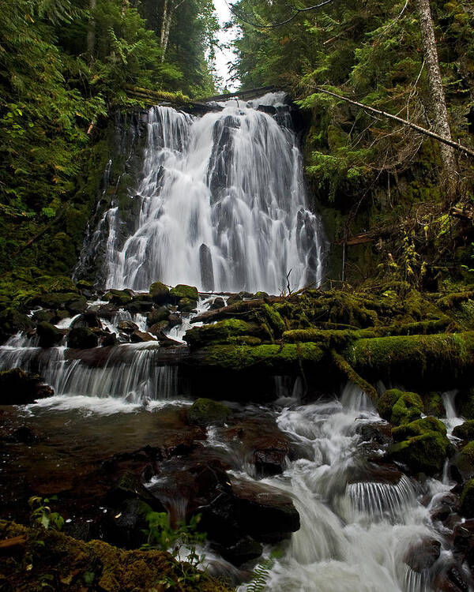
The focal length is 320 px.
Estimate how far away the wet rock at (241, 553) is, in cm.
262.9
